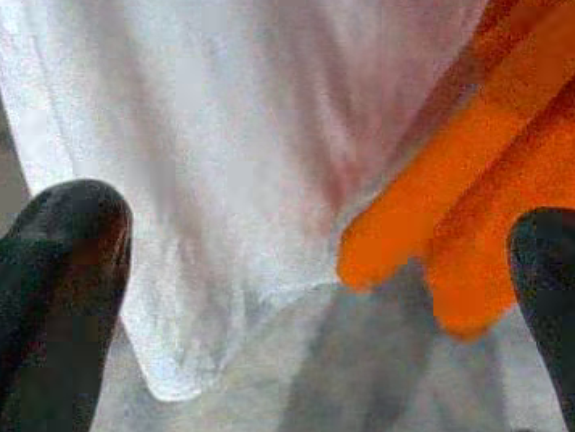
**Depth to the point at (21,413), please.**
0.065 metres

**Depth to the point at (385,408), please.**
0.656 metres

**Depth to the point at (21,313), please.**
0.066 metres

